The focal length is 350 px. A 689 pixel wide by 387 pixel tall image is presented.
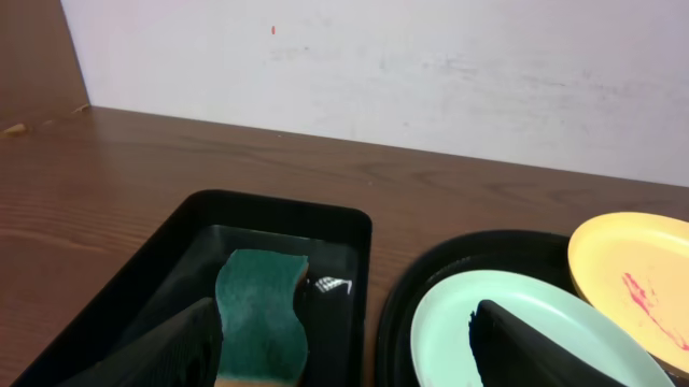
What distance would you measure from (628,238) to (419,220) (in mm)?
223

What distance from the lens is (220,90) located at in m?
0.596

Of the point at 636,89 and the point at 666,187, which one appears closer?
the point at 636,89

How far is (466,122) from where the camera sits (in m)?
0.576

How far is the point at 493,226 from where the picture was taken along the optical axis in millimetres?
435

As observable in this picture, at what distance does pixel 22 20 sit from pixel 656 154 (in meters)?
0.997

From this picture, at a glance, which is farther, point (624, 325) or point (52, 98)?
point (52, 98)

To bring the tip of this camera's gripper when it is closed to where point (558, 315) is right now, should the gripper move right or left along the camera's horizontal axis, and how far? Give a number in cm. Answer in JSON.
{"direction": "right", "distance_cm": 18.5}

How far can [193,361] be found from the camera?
0.082 meters

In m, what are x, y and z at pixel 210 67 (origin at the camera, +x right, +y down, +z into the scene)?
(-0.227, -0.211, 0.576)

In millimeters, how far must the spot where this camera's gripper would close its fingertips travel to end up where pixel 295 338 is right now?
164

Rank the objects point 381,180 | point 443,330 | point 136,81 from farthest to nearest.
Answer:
point 136,81 → point 381,180 → point 443,330

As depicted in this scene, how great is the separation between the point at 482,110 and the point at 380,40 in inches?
7.81

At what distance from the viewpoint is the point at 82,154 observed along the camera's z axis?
490 mm

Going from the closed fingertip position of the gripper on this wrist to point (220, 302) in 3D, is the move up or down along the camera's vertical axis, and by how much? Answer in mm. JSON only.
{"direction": "down", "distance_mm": 48}

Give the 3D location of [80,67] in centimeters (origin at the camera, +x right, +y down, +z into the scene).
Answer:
(-46.9, -22.4, 60.6)

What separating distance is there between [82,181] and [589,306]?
1.858 ft

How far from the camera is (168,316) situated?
0.279m

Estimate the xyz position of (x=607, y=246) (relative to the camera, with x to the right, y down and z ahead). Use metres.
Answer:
(0.274, 0.055, 0.364)

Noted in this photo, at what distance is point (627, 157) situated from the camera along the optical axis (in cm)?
57.2

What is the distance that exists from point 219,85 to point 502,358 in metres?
0.613

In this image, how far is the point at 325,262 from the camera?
0.350m

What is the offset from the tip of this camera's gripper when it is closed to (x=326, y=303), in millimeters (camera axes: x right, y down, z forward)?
(-17, 62, 211)

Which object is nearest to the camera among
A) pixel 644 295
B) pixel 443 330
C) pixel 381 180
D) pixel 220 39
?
pixel 443 330

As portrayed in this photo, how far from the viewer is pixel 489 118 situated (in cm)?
57.0

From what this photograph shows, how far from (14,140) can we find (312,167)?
0.436 m

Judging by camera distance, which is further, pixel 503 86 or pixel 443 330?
pixel 503 86
